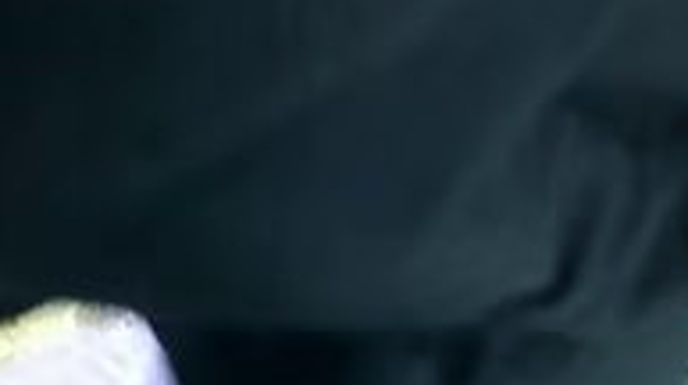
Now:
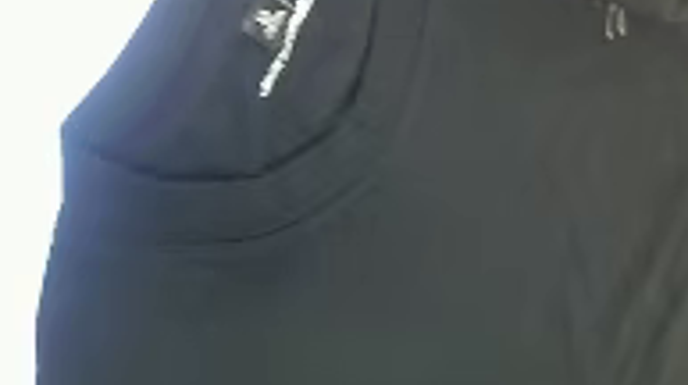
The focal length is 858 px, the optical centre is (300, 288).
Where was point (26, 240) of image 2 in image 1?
out of view
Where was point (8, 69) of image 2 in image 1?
out of view
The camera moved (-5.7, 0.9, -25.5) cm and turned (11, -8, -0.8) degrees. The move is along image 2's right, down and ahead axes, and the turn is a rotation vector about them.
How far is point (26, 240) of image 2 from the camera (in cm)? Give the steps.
Same point in image 1: out of view, so can't triangulate
Depth by eye ~ 28.6 cm
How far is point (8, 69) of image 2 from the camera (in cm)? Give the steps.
Same point in image 1: out of view, so can't triangulate
Depth by eye ~ 26.2 cm
